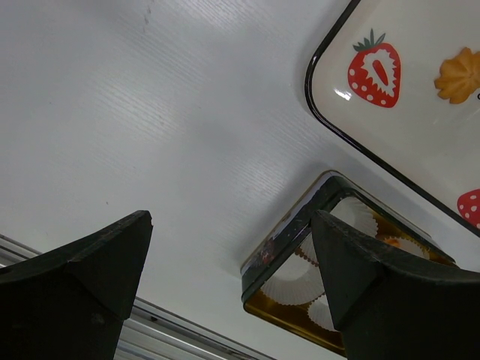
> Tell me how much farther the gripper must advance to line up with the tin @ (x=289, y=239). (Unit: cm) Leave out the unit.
5.8
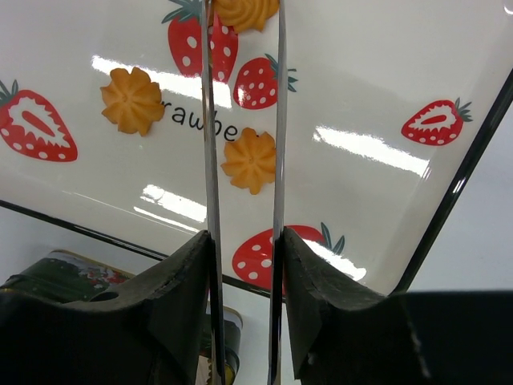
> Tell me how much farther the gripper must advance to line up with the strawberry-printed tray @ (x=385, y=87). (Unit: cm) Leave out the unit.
10.7
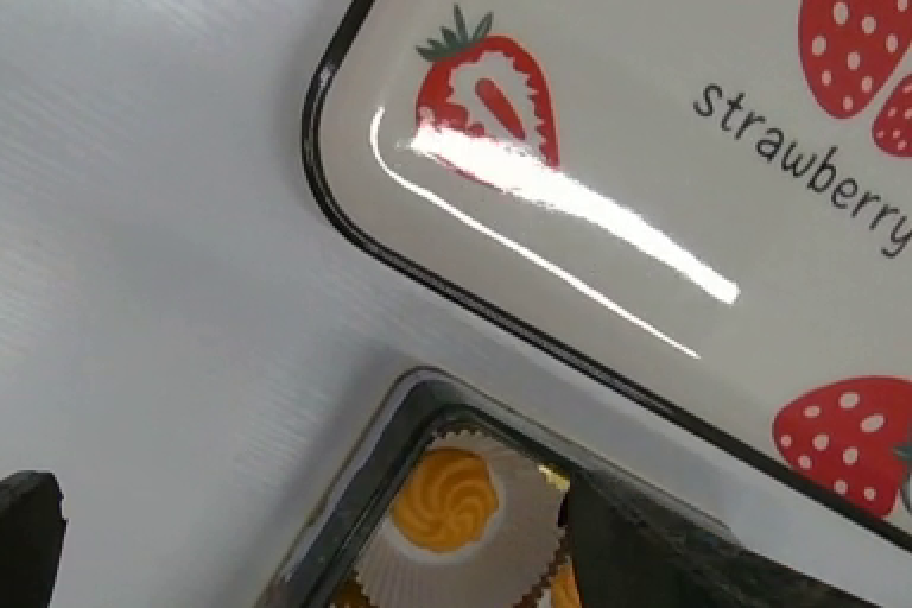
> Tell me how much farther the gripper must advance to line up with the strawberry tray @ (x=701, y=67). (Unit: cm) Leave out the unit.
20.8
